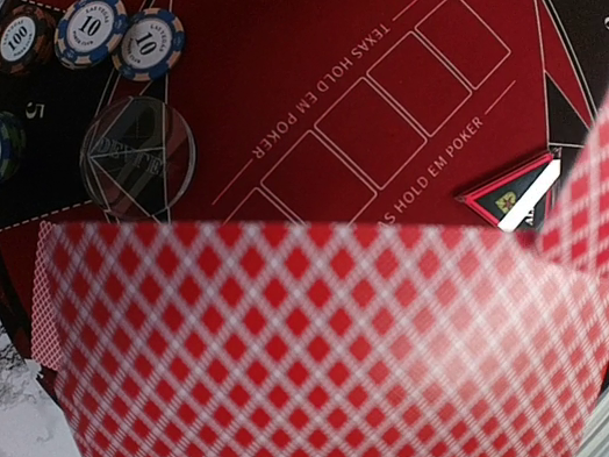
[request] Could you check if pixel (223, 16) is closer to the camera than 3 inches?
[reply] Nope.
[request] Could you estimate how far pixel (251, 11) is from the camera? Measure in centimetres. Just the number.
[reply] 17.7
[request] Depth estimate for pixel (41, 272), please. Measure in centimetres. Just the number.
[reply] 18.9
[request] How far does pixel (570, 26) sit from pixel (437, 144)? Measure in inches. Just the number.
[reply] 4.9
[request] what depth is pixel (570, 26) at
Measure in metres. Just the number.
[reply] 0.178
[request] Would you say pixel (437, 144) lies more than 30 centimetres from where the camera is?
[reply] Nope.
